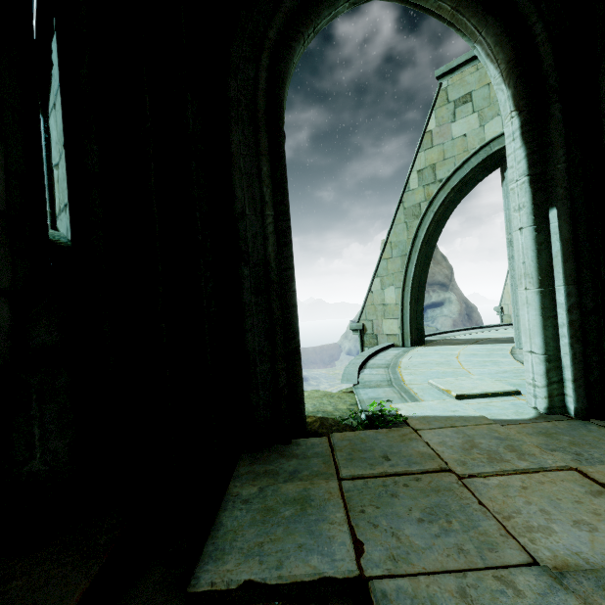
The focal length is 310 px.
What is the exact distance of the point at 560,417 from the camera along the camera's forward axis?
3.04m

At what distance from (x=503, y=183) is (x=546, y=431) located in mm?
5962

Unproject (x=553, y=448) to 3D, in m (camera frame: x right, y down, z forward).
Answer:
(1.96, 1.14, 2.44)

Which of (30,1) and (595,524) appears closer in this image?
(595,524)

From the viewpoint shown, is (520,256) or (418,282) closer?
(520,256)

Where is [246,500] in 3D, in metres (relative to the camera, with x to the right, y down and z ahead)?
(-0.36, 1.27, 1.99)

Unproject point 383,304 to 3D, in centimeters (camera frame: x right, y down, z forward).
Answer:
(225, 7, 873)

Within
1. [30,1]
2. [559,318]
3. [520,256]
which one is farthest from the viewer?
[520,256]

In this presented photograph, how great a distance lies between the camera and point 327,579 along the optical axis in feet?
4.58

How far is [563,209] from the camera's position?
9.66 feet

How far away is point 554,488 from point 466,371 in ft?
11.1

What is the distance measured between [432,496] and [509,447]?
990 mm

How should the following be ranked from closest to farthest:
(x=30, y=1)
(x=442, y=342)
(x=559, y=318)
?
(x=30, y=1) < (x=559, y=318) < (x=442, y=342)

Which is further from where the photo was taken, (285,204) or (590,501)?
(285,204)

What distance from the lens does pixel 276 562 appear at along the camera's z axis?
1.49 meters

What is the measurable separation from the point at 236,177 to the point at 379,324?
6.87m

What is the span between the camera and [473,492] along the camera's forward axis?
1.94 meters

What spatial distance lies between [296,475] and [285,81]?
361 centimetres

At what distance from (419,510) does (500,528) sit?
1.32ft

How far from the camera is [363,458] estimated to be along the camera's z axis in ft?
7.99

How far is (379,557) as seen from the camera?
4.93 feet

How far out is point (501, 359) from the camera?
582cm

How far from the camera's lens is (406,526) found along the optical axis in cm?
170
